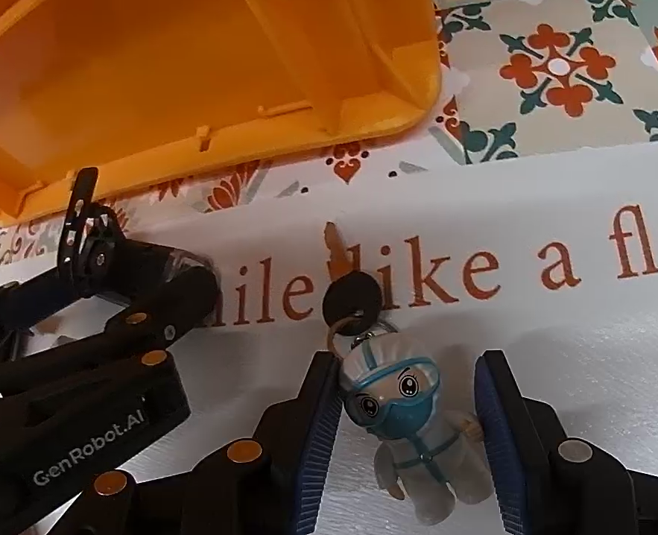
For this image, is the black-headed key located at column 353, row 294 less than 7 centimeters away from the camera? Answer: no
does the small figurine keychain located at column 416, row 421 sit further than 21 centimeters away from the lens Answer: no
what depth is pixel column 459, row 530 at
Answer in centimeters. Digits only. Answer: 12.2
